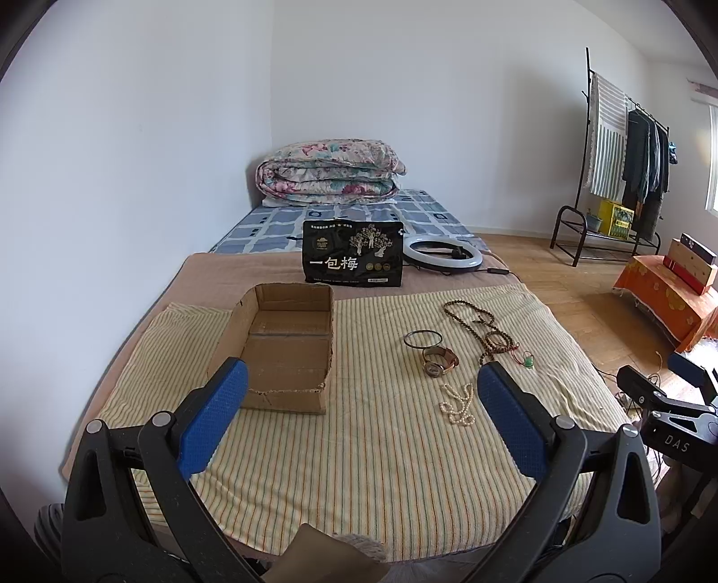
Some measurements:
the spot at pixel (322, 343) camera distance	474 millimetres
the spot at pixel (533, 279) camera distance	1377 millimetres
the spot at pixel (421, 270) camera distance	731 millimetres
the spot at pixel (164, 273) camera distance	615 millimetres
the spot at pixel (475, 355) camera distance	453 millimetres
the spot at pixel (190, 462) camera distance	57 millimetres
